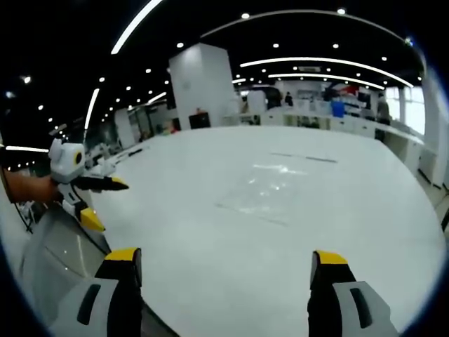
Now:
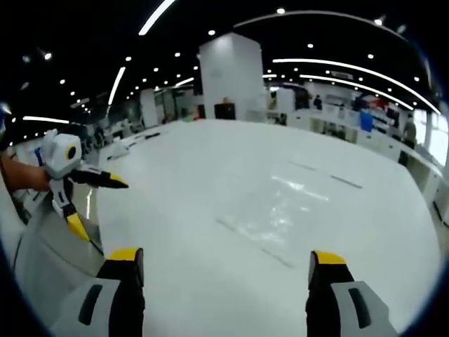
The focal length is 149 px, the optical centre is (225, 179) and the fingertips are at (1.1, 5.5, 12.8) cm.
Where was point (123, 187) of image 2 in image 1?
[124, 188]
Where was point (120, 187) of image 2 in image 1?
[121, 188]
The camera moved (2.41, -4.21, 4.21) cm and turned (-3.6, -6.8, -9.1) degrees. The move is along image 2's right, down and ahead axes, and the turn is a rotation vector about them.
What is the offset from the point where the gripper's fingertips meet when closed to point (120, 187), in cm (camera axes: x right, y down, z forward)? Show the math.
Same point in image 1: (121, 188)
Lens distortion: too large to triangulate
Depth ≈ 25.7 cm
Right of the camera ≈ -22.1 cm
Down from the camera ≈ 1.6 cm
From the fingertips = (right, down, depth) - fingertips = (-22.1, 1.6, 25.7) - (1.1, 5.5, 12.8) = (-23.2, -3.9, 12.9) cm
Between the fingers? no
